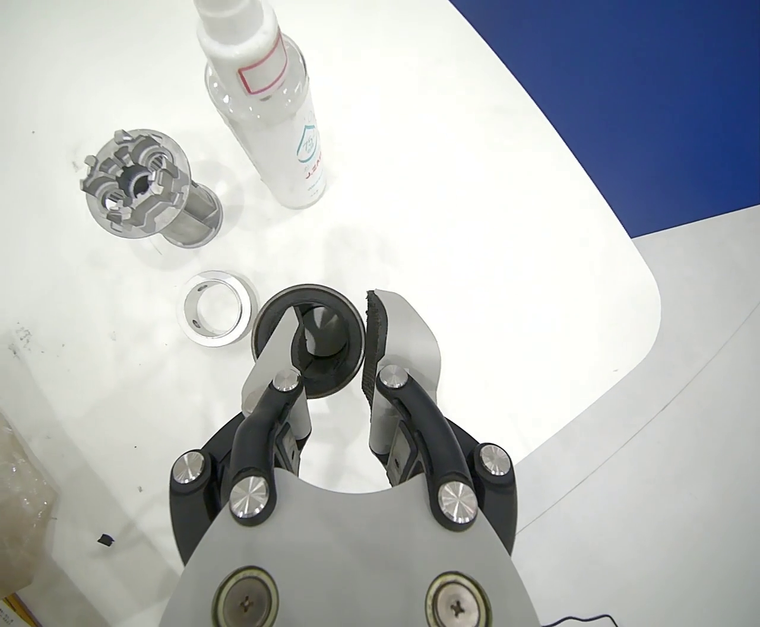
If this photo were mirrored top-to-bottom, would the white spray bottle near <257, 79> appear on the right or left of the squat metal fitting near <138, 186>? right
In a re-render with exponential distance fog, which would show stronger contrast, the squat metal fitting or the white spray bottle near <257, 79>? the white spray bottle
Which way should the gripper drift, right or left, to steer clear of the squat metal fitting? right
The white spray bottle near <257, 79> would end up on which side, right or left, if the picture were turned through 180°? right
